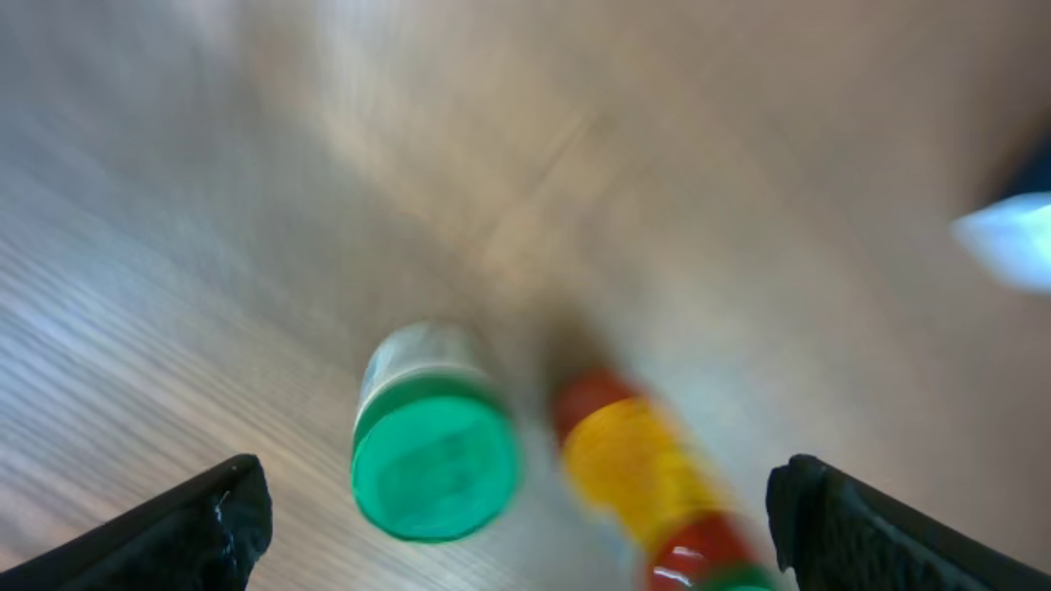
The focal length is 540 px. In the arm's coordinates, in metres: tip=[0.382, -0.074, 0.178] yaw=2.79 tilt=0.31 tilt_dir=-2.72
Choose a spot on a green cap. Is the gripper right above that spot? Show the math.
Green cap: pixel (436, 453)
Where the gripper would land: (441, 275)
Offset right in the image ≈ -0.010 m
Offset up in the image ≈ -0.054 m
Image right, in the arm's axes = (cos(yaw), sin(yaw)) = (cos(2.79), sin(2.79)) = (-0.939, 0.344)
Image up, in the arm's axes = (-sin(yaw), cos(yaw)) = (-0.344, -0.939)
Move = offset right × image right + offset up × image up = -0.010 × (-0.939, 0.344) + (-0.054) × (-0.344, -0.939) = (0.028, 0.047) m
New position = tip + move = (0.382, -0.074) + (0.028, 0.047) = (0.410, -0.027) m
Distance to move = √(0.028² + 0.047²) = 0.055 m
Lined up (within 0.02 m)? 0.055 ≥ 0.02, so no
